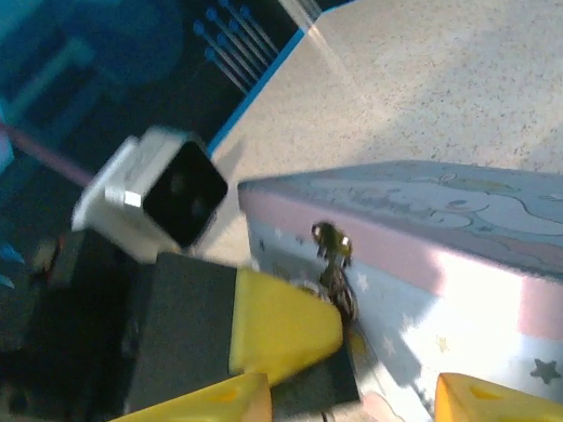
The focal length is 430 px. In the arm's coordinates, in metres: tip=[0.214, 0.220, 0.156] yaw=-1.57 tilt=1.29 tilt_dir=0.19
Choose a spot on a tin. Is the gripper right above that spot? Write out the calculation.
Tin: at (507, 277)
Going straight down, the gripper lands: below the image
Gap right in the image ~ 0.038 m
Gap up in the image ~ 0.021 m
Image right, in the arm's axes = (cos(yaw), sin(yaw)) = (cos(-1.57), sin(-1.57)) = (0.001, -1.000)
Image up, in the arm's axes = (-sin(yaw), cos(yaw)) = (1.000, 0.001)
Move = gap right * image right + gap up * image up = 0.038 * (0.001, -1.000) + 0.021 * (1.000, 0.001) = (0.021, -0.038) m
Target = tip + move = (0.214, 0.220) + (0.021, -0.038) = (0.235, 0.182) m
Distance to move = sqrt(0.021**2 + (-0.038)**2) = 0.043 m
Lined up (within 0.02 m)? 0.043 >= 0.02, so no
